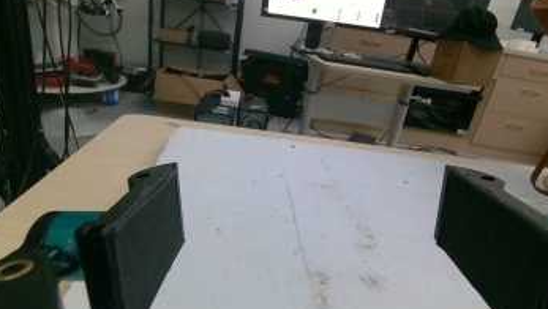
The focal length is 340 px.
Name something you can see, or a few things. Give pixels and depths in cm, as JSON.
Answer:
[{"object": "white mat", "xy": [321, 207], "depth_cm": 31.9}]

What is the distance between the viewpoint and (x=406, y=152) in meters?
0.532

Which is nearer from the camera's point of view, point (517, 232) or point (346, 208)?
point (517, 232)

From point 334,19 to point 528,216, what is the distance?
1884 mm

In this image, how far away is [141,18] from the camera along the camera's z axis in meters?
3.194

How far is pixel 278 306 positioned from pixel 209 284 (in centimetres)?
4.4

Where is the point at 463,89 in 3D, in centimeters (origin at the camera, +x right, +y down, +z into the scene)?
(90.2, -31.1, 162.8)

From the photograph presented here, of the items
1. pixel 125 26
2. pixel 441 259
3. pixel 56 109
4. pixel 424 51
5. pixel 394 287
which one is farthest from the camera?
pixel 125 26

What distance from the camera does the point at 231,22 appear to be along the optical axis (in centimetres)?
330.2

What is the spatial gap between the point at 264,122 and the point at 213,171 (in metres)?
1.541

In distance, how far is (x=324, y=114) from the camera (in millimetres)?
2305

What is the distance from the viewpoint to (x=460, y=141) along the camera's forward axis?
2930mm

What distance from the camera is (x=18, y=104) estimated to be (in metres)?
1.081

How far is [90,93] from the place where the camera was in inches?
117.03

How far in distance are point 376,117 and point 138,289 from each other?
241.2 cm

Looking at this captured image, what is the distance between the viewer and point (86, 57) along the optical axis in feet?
9.931

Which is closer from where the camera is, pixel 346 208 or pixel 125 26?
pixel 346 208

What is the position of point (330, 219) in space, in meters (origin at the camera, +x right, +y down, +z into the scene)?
(0.050, 0.058, 0.301)
